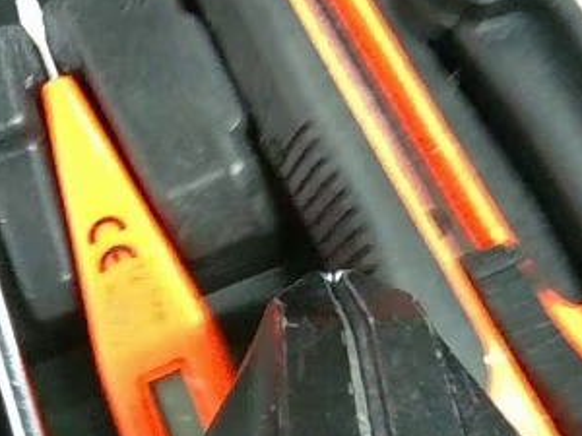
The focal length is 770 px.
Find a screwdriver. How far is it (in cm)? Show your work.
Position in the image: (160, 349)
Opposite edges: (83, 294), (181, 264)
Size in the image = sqrt((181 - 83)^2 + (294 - 264)^2) = 102 px
Physical size: about 1.5 cm
Distance from the camera = focal length * physical size / size in the image = 770 * 1.5 / 102 = 11.3 cm
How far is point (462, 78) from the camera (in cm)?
12.5
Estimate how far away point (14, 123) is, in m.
0.117
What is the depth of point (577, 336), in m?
0.107
